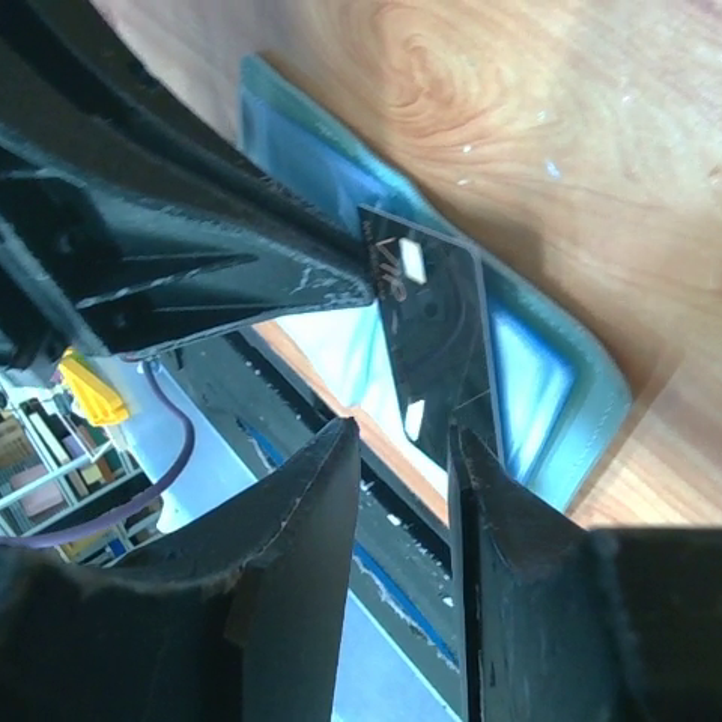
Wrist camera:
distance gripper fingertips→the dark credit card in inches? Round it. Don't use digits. two inches
